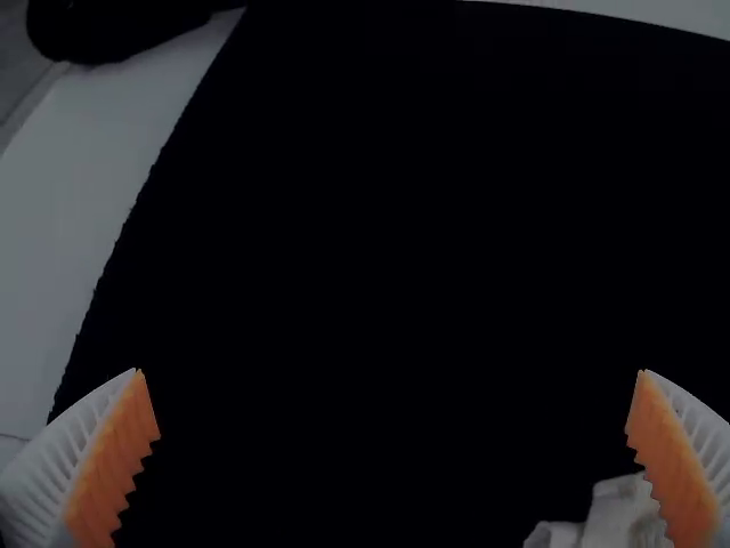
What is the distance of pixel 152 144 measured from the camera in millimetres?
469

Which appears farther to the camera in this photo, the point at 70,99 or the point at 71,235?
the point at 70,99

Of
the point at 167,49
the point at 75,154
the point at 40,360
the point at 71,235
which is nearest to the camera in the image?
the point at 40,360

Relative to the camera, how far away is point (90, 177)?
1.453 feet

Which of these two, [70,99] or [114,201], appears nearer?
[114,201]

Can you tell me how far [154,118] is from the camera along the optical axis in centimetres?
49.8

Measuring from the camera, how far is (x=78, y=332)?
340 mm

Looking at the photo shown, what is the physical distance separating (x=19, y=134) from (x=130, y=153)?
17.0cm

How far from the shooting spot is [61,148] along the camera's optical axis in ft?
1.557

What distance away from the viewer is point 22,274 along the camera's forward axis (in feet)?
1.225

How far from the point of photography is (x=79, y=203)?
1.382ft

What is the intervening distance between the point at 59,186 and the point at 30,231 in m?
0.053

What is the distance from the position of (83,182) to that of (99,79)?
7.50 inches

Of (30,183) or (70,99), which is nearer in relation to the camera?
(30,183)

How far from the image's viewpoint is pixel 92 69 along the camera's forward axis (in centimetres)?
57.9

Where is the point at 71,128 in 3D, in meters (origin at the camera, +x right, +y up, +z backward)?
(-0.307, 0.147, -0.497)

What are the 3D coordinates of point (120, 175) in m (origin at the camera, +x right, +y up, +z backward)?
(-0.218, 0.086, -0.443)

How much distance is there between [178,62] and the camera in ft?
1.869

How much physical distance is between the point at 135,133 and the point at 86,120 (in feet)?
0.247

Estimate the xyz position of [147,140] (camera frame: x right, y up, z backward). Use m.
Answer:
(-0.208, 0.120, -0.473)

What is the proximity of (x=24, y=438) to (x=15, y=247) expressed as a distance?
0.173 m

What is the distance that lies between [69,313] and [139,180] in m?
0.131

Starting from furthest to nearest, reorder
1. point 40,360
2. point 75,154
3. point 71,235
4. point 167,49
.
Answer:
1. point 167,49
2. point 75,154
3. point 71,235
4. point 40,360
